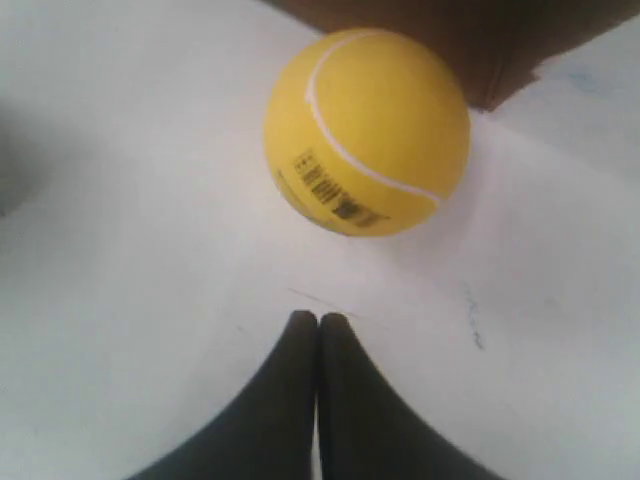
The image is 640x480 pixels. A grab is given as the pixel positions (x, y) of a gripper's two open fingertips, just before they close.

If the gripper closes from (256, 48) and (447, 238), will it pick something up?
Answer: Yes

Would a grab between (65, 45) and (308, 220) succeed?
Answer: No

